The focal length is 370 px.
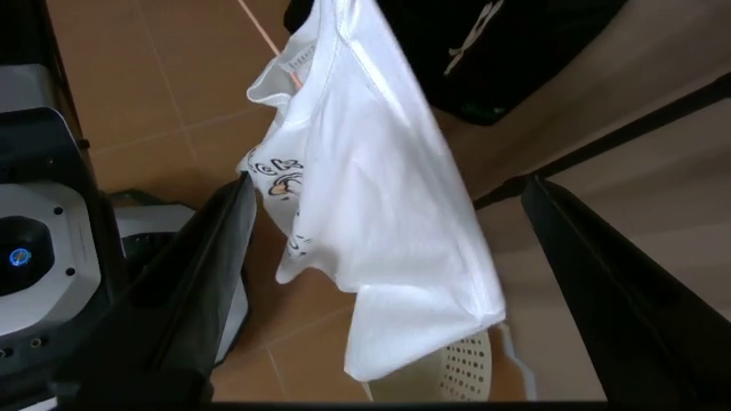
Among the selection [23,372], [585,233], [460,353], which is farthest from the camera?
[460,353]

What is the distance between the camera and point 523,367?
4.080 ft

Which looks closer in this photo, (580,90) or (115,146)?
(580,90)

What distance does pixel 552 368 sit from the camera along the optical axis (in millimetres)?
1102

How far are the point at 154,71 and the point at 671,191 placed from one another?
1518mm

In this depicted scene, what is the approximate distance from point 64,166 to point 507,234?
1044mm

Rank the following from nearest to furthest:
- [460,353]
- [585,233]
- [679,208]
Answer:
1. [585,233]
2. [679,208]
3. [460,353]

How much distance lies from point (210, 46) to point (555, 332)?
1510 millimetres

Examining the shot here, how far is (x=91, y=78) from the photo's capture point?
1.250 m

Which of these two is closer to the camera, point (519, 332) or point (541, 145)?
point (541, 145)

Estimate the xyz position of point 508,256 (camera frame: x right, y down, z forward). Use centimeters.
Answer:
(44.5, 15.1, 112.6)

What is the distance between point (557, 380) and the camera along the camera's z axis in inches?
43.33

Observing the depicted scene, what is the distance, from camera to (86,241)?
36.4cm

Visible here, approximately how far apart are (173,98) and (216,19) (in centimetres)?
36.7

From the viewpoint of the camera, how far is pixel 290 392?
118.8 centimetres

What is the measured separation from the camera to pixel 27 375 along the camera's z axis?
327 mm

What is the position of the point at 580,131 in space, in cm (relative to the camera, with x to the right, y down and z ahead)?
(45.0, -15.5, 75.7)

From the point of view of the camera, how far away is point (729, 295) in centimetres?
61.1

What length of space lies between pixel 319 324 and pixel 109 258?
3.097ft

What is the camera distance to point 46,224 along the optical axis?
35.0cm

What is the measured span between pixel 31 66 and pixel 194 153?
91.8 centimetres

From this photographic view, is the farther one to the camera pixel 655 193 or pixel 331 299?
pixel 331 299

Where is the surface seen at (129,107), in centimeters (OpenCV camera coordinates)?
(-80.5, -34.1, 125.6)
